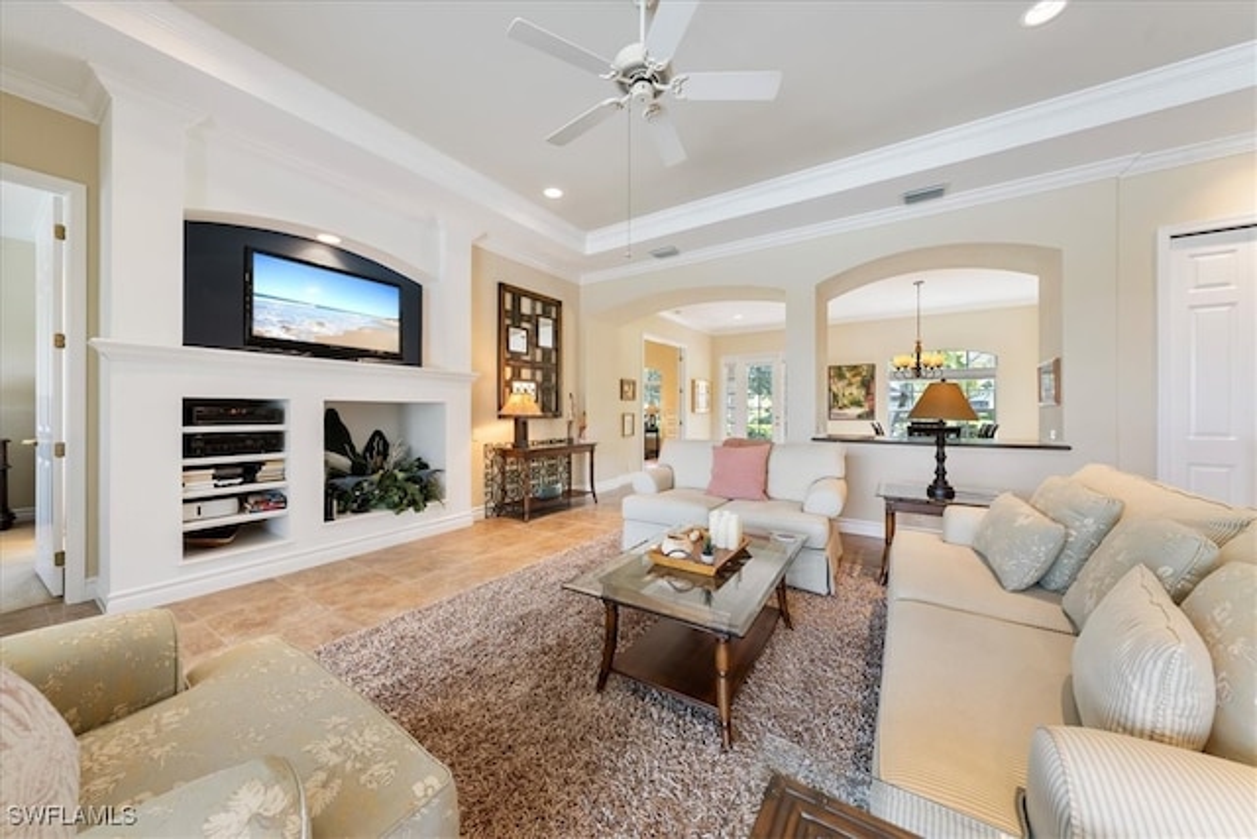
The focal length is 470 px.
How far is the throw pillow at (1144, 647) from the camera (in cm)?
84.8
